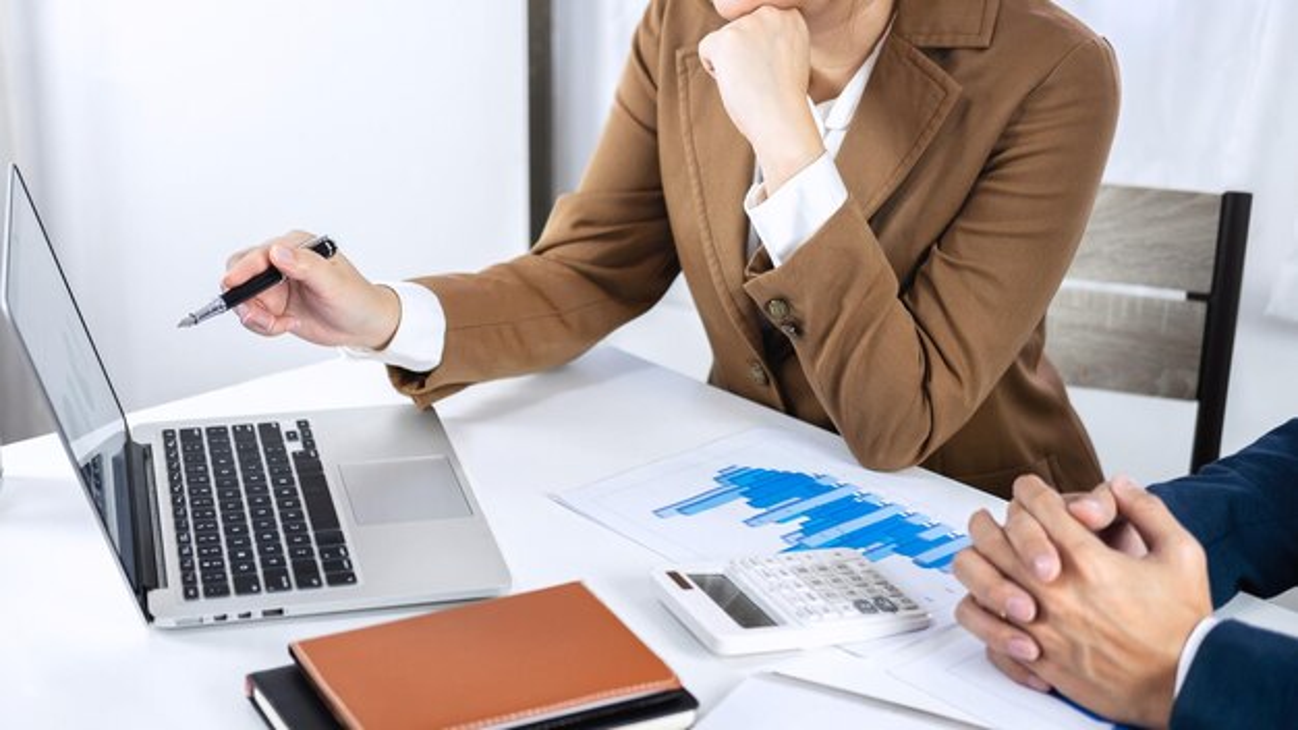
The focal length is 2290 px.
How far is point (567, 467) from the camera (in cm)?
163.6
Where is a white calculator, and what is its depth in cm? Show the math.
Position in the image: (788, 602)
Edge pixels: (664, 600), (927, 612)
Span in pixels = sqrt((927 - 664)^2 + (612 - 600)^2) = 263 px
True span ≈ 16.2 cm
Depth = focal length * true span / span in pixels = 2290 * 16.2 / 263 = 141.1 cm
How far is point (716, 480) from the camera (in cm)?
161.1
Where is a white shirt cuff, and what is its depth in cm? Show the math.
Position in the image: (797, 208)
Edge pixels: (762, 239), (836, 171)
Span in pixels = sqrt((836 - 762)^2 + (239 - 171)^2) = 100 px
True span ≈ 7.2 cm
Depth = focal length * true span / span in pixels = 2290 * 7.2 / 100 = 164.9 cm
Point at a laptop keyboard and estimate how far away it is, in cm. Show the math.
Position in the image: (254, 511)
Edge pixels: (177, 430), (322, 585)
Span in pixels = sqrt((322 - 177)^2 + (585 - 430)^2) = 212 px
True span ≈ 14.0 cm
Depth = focal length * true span / span in pixels = 2290 * 14.0 / 212 = 151.2 cm
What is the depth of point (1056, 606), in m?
1.33
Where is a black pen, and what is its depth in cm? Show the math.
Position in the image: (254, 285)
Edge pixels: (177, 326), (332, 241)
Span in pixels = sqrt((332 - 177)^2 + (326 - 241)^2) = 177 px
True span ≈ 12.4 cm
Depth = focal length * true span / span in pixels = 2290 * 12.4 / 177 = 160.4 cm
